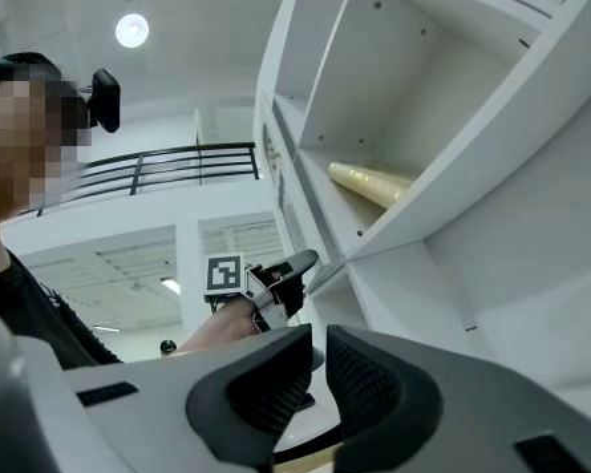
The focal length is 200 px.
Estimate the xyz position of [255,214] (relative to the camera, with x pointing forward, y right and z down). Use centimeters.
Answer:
(217.9, -44.0, -23.8)

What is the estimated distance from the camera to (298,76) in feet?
1.922

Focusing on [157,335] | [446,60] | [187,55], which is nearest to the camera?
[446,60]

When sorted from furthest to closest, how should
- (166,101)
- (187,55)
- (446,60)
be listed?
(166,101) > (187,55) > (446,60)

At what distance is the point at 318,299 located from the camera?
23.54 inches

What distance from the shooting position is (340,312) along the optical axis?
23.30 inches

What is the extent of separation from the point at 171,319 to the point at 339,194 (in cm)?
564.7

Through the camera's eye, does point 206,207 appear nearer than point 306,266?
No

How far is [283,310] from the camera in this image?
1.016ft

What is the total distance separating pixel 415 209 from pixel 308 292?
1.478ft

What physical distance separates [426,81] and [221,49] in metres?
3.879

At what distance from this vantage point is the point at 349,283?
0.544 metres

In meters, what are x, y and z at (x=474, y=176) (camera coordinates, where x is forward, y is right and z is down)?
(0.189, 0.226, -0.075)

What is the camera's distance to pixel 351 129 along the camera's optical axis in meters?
0.477

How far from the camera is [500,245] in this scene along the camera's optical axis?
10.78 inches

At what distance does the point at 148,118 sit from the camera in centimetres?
306.8

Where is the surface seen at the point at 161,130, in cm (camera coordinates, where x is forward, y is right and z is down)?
(299.4, -243.8, -183.5)

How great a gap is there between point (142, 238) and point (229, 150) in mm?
1687

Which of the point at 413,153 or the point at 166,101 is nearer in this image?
the point at 413,153

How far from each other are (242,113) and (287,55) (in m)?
3.798

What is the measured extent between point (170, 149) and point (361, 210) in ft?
10.250

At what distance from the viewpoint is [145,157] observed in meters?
2.399

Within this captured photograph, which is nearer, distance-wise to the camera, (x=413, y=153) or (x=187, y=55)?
(x=413, y=153)
